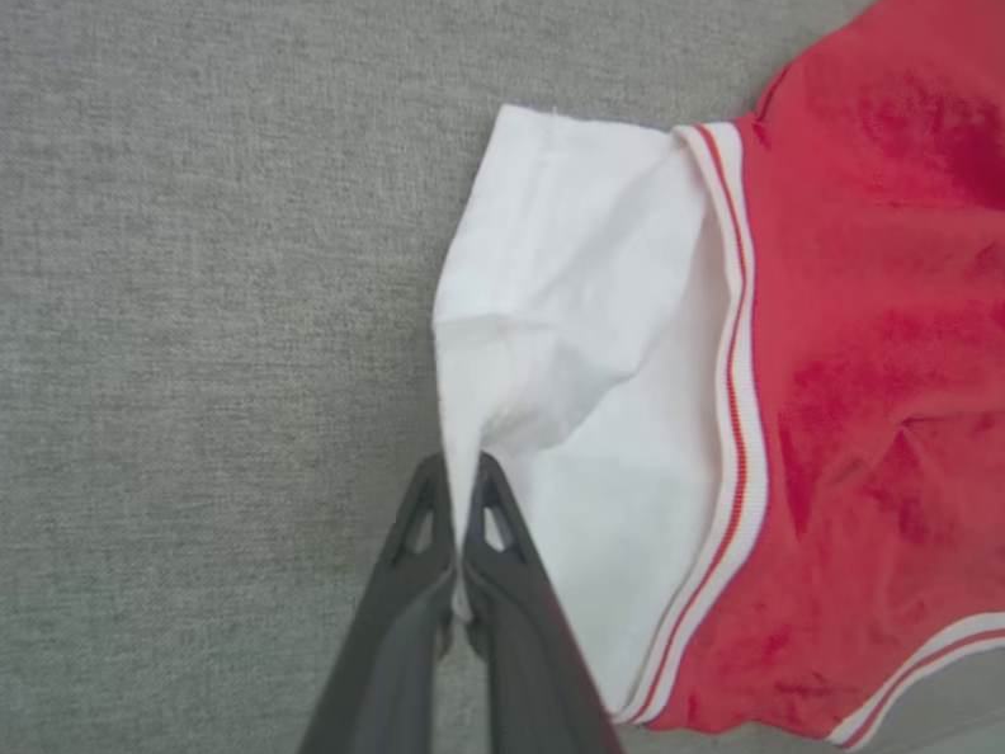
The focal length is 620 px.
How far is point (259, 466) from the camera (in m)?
0.133
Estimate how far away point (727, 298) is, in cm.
16.2
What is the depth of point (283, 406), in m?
0.135
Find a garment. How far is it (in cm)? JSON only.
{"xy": [839, 326], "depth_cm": 18.0}
